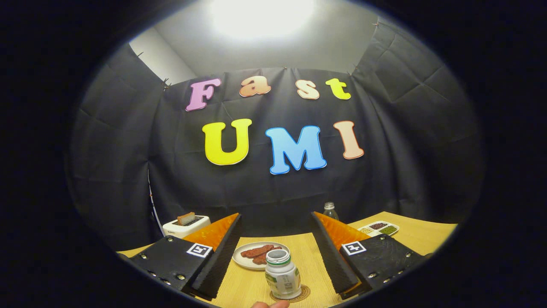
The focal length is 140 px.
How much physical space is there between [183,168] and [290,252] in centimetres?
71.6

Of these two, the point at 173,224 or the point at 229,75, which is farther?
the point at 229,75

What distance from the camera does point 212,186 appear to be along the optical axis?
0.670m

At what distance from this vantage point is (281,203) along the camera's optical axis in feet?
2.230

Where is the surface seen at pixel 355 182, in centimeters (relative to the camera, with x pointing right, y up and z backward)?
(47.4, -16.0, -75.1)

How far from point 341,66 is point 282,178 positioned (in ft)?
5.067

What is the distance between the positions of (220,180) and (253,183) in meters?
0.174

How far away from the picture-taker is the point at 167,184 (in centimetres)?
62.9

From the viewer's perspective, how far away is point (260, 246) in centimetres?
42.4

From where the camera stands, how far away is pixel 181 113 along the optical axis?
0.748 metres

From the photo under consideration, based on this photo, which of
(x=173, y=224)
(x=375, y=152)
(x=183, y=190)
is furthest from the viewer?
(x=375, y=152)

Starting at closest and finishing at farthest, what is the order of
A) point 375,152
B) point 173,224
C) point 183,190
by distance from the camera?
point 173,224, point 183,190, point 375,152

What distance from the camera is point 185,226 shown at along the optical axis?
0.323 metres

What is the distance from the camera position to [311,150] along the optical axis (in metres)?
0.775

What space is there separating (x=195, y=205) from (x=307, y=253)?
24.42 inches

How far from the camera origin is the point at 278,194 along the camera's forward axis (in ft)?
2.271

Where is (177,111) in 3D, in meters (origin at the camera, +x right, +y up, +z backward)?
(-0.688, 0.383, -0.730)

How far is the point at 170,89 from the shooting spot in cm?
72.7

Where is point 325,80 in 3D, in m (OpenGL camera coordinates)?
(0.404, 0.758, -0.943)

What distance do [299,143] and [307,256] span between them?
0.637m

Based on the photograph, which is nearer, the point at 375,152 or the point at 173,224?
the point at 173,224

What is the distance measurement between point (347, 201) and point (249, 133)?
2.406 ft
